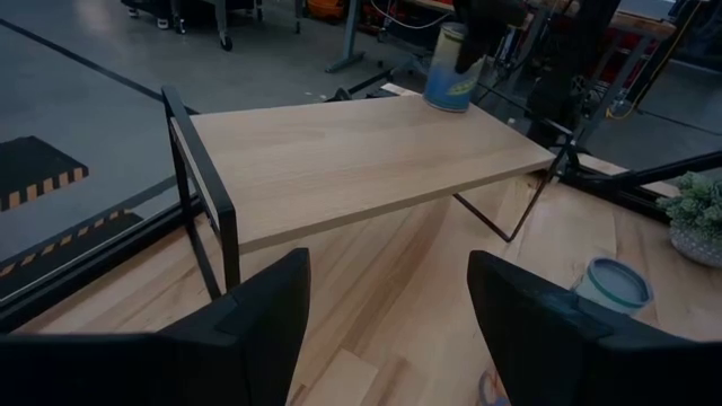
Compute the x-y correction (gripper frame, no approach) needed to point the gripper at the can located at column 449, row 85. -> right by 10.1 cm; up by 4.2 cm
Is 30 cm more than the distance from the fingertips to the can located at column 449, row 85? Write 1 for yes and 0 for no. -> 0
